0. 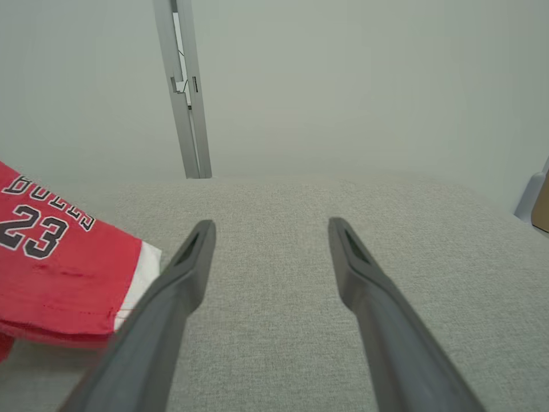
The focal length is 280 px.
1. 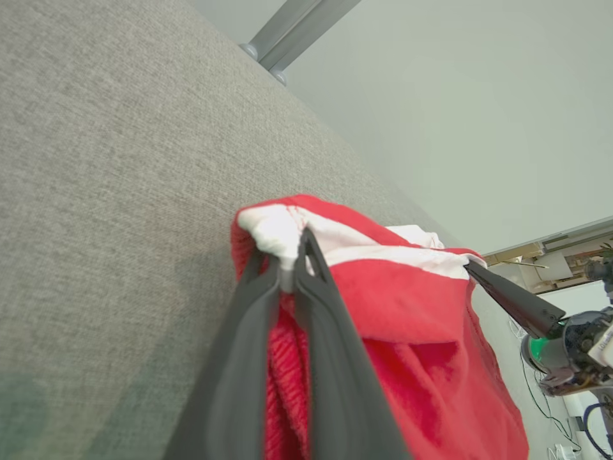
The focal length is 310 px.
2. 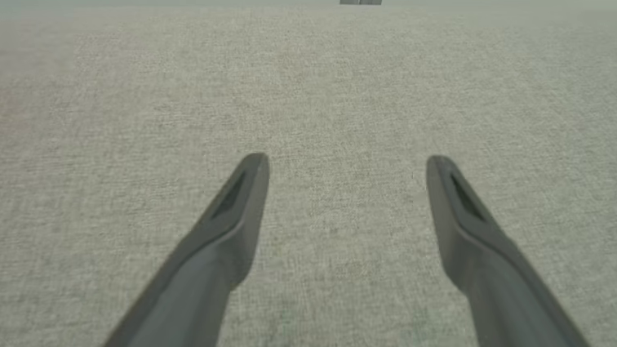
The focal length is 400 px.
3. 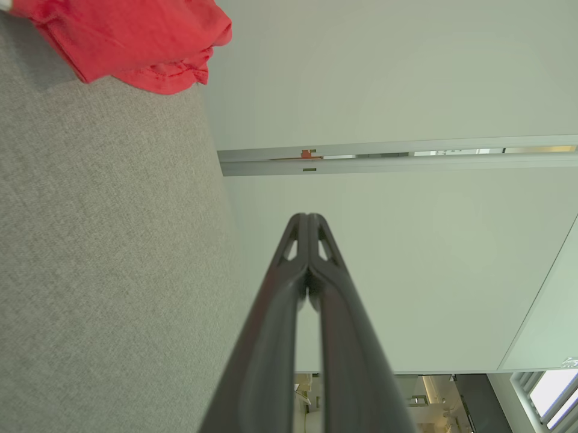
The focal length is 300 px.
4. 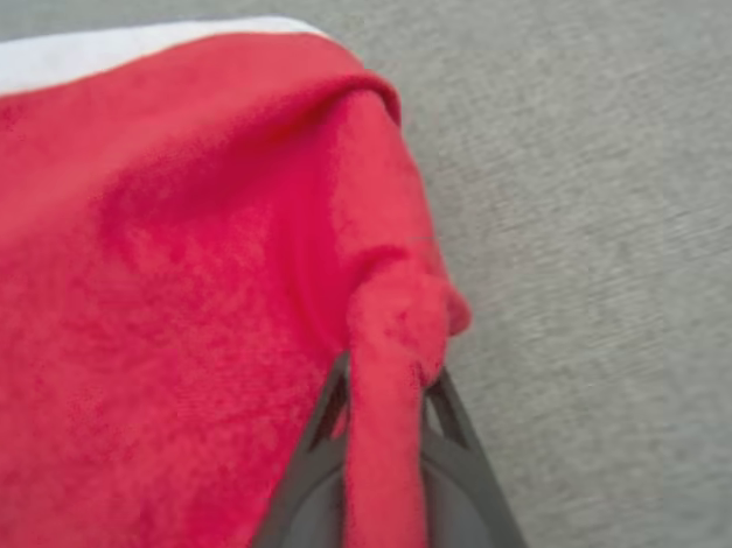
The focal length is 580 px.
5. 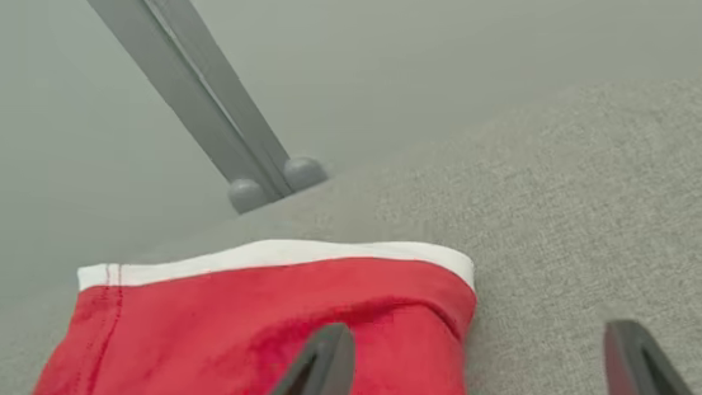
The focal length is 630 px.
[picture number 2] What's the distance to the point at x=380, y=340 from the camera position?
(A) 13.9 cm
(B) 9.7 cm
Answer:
A
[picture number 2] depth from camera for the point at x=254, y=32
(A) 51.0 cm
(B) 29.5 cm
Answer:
B
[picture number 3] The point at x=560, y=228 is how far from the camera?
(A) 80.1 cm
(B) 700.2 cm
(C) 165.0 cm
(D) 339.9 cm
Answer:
A
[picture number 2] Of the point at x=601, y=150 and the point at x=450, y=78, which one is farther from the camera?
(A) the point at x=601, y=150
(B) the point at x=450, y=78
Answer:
B
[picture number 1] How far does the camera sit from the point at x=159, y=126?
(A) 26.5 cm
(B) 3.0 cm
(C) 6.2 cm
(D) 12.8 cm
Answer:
D
